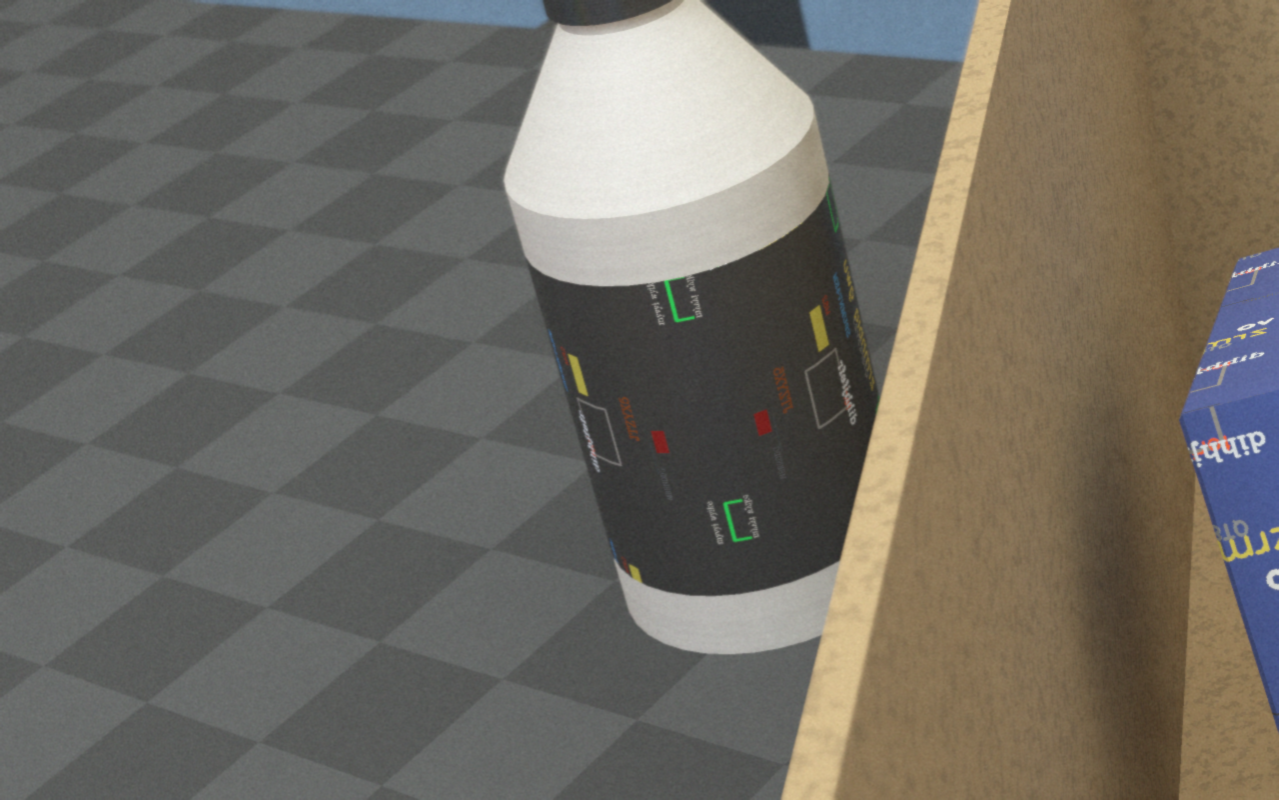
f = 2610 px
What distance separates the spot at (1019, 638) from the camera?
12.8 inches
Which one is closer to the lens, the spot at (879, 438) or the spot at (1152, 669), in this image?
the spot at (879, 438)
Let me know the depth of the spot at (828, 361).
20.7 inches
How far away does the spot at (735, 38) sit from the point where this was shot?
20.3 inches
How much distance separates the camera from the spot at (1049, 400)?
14.5 inches
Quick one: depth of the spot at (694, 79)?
19.7 inches
